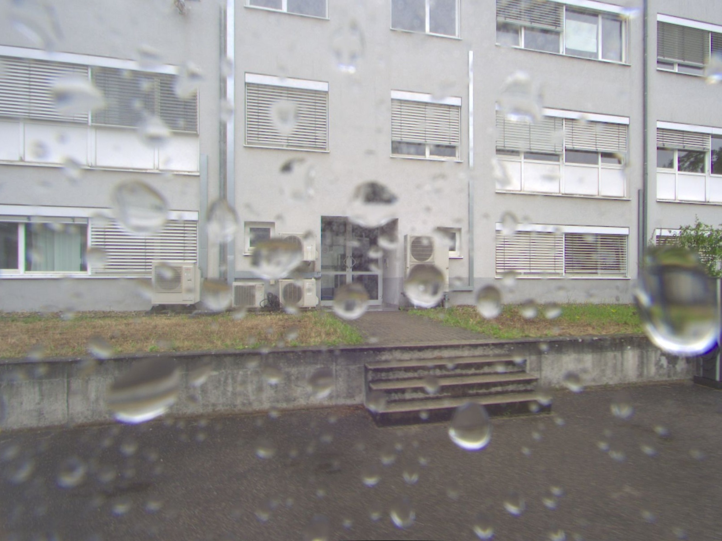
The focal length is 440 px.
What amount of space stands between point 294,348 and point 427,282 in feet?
19.2

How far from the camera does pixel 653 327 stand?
7.06 meters

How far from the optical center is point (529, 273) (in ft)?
38.8

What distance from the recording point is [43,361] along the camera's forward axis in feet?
14.9

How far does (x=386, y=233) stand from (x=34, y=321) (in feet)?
25.8

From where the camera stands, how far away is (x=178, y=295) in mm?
9576

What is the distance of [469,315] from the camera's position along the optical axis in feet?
29.7

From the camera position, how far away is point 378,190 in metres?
10.9

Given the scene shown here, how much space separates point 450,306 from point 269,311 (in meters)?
4.45

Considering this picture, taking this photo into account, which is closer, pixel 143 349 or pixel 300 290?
pixel 143 349

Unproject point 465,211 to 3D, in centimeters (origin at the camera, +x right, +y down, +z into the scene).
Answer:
(269, -146, 1132)

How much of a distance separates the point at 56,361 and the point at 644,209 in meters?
13.9

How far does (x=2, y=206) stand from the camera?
9440mm

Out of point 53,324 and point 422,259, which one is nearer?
point 53,324

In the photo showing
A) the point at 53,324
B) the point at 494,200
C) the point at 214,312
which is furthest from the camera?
the point at 494,200

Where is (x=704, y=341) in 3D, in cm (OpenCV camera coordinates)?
(501, 99, 615)

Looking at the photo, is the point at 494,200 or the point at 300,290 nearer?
the point at 300,290

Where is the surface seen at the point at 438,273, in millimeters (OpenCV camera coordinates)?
(1885, 81, 10577)

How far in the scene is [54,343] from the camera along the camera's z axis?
5.53 m

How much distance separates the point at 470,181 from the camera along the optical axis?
11381 mm

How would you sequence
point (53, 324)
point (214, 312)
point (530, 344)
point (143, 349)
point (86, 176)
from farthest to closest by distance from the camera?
point (86, 176) > point (214, 312) > point (53, 324) > point (530, 344) > point (143, 349)

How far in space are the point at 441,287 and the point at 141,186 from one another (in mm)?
7005

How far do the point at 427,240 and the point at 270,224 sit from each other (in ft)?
12.2
